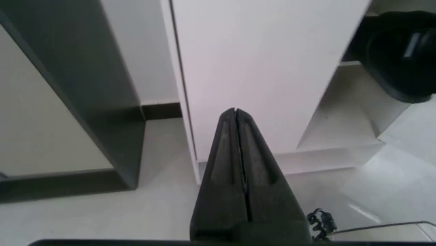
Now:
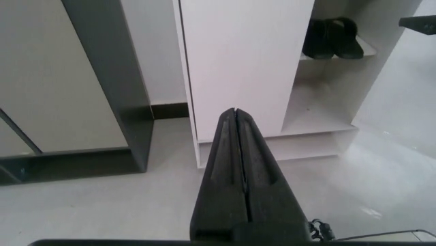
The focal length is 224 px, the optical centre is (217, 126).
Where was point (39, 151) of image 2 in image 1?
[3, 175]
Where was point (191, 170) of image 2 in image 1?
[188, 186]
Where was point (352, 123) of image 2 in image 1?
[379, 137]
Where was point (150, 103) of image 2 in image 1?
[140, 103]
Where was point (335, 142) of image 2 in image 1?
[355, 155]
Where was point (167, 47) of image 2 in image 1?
[158, 39]
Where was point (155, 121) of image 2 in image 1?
[147, 122]
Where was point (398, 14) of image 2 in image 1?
out of view
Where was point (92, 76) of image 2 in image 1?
[54, 96]
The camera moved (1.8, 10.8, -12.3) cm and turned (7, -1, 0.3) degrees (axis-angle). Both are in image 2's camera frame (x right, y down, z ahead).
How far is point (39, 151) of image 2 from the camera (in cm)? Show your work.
Same point in image 1: (3, 175)
Lens distortion: small
With the camera's turn undone = (3, 175) rotated by (-7, 1, -0.3) degrees = (3, 205)
Shift in y = 205 - 151 = 54 px
Pixels from centre = 205 - 126 = 79 px
Depth = (focal length * move down - pixels from centre * move ahead) / shift = (224 * 10.8 - 79 * (-12.3)) / 54 = (2419.2 - (-971.7)) / 54 = 3390.9 / 54 = 62.8 cm
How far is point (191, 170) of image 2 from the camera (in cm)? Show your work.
Same point in image 1: (188, 186)
Lens distortion: small
With the camera's turn undone = (188, 186) rotated by (-7, 1, -0.3) degrees = (191, 216)
Shift in y = 216 - 170 = 46 px
Pixels from centre = 216 - 126 = 90 px
Depth = (focal length * move down - pixels from centre * move ahead) / shift = (224 * 10.8 - 90 * (-12.3)) / 46 = (2419.2 - (-1107)) / 46 = 3526.2 / 46 = 76.7 cm
